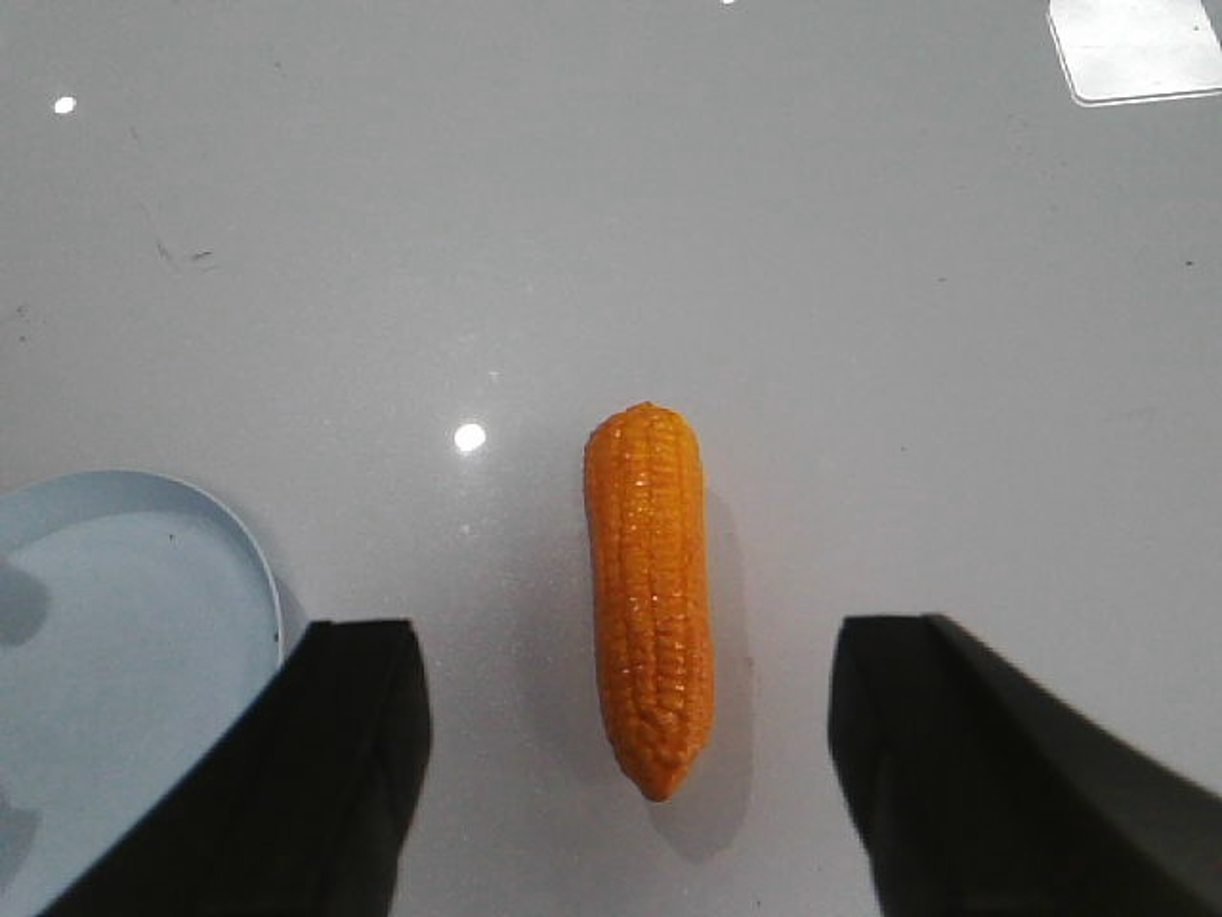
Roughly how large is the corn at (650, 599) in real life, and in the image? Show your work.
True span ≈ 13.5 cm
Opposite edges: (638, 406), (663, 798)
Span in the image = √((663 - 638)² + (798 - 406)²) = 393 px
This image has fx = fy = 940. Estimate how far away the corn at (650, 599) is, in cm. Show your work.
Distance = focal length · true span / span in the image = 940 · 13.5 / 393 = 32.3 cm
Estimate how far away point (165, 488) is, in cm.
39.1
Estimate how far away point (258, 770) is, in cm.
8.5
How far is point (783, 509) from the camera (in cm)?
36.5
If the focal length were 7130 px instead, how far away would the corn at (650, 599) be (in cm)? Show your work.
Distance = focal length · true span / span in the image = 7130 · 13.5 / 393 = 244.9 cm
